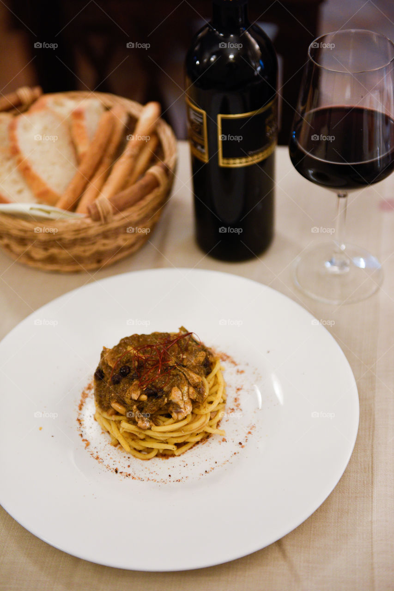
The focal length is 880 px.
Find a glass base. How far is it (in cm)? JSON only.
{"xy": [337, 274], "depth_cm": 79.2}
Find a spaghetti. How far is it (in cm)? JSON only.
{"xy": [164, 419], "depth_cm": 67.1}
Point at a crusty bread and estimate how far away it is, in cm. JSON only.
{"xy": [44, 152], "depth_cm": 85.0}
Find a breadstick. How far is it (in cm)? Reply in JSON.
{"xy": [105, 160], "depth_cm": 84.7}
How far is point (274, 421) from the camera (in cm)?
65.3
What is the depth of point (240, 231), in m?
0.789
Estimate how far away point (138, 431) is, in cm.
66.4
